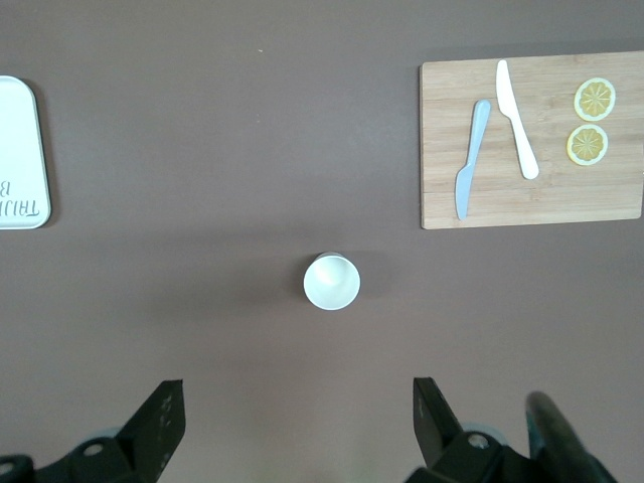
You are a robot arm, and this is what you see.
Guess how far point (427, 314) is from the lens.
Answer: Around 626 mm.
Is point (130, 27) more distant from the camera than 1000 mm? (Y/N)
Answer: N.
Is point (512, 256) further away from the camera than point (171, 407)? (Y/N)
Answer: Y.
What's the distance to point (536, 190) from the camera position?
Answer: Around 581 mm.
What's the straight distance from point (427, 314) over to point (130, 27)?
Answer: Around 617 mm.
